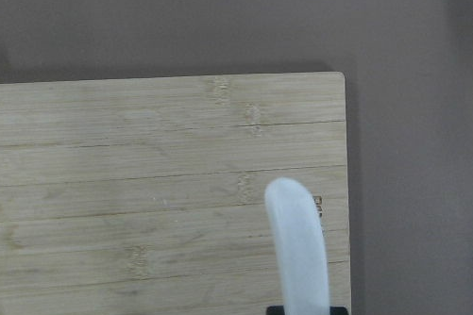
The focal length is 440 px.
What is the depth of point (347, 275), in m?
0.305
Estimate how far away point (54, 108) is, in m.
0.275
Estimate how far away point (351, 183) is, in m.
0.316
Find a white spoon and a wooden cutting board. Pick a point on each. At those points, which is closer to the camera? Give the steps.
White spoon: at (289, 202), depth ≈ 15.4 cm
Wooden cutting board: at (119, 188), depth ≈ 28.2 cm
Depths: 15.4 < 28.2
Answer: white spoon
